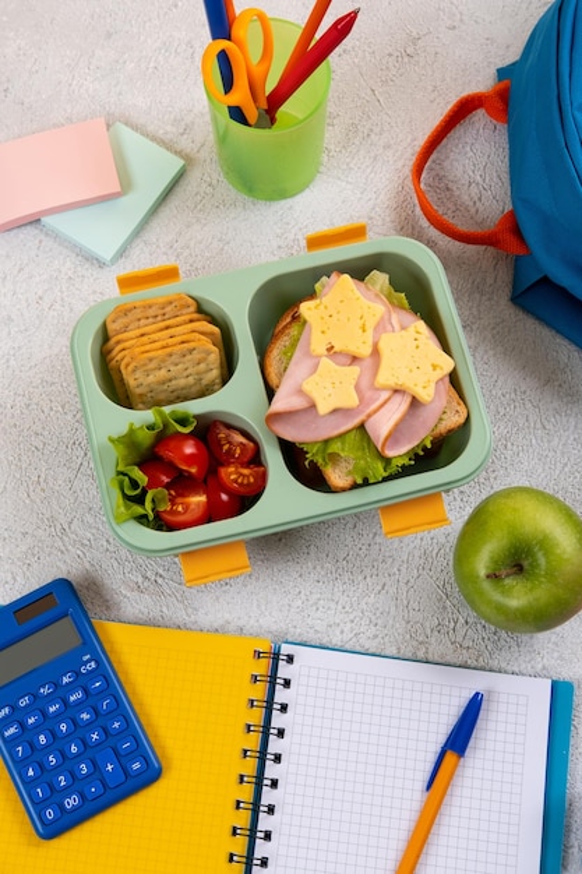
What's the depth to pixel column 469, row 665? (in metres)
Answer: about 0.843 metres
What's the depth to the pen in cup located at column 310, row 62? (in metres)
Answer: about 0.804 metres
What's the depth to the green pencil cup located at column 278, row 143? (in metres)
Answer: about 0.842 metres
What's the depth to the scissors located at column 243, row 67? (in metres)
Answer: about 0.800 metres
